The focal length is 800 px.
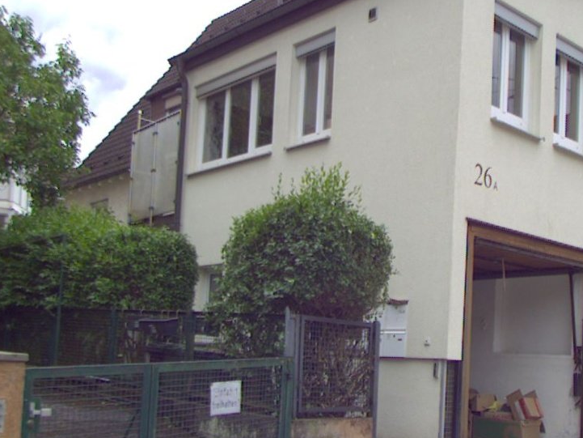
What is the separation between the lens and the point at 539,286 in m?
11.8

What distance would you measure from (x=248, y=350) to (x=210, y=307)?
0.68 m

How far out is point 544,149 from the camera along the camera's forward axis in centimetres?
1017

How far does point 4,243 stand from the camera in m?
12.9

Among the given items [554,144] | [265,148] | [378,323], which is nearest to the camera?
[378,323]

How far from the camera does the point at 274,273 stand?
7.52 m

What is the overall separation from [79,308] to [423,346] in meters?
4.65

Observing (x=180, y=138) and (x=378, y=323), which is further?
(x=180, y=138)

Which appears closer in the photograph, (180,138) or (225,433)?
(225,433)

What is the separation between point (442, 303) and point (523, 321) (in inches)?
139

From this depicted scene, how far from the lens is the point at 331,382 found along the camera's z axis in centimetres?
796

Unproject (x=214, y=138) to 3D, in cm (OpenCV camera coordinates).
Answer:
(-129, -129, 1392)

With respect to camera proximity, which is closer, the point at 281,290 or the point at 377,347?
the point at 281,290

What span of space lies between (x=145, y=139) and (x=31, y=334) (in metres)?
4.34

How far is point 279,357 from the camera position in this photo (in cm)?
677

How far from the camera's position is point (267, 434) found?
7091mm

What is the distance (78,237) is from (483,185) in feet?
18.0

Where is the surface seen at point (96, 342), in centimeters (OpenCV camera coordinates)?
(-256, 157, 1062)

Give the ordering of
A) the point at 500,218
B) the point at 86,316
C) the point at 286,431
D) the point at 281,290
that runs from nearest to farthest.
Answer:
the point at 286,431 < the point at 281,290 < the point at 500,218 < the point at 86,316

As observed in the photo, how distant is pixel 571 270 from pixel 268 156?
462 cm

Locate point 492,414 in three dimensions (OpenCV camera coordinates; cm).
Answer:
(284, 264, 1096)

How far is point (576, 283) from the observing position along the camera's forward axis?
11.1 metres

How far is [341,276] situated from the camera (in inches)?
287
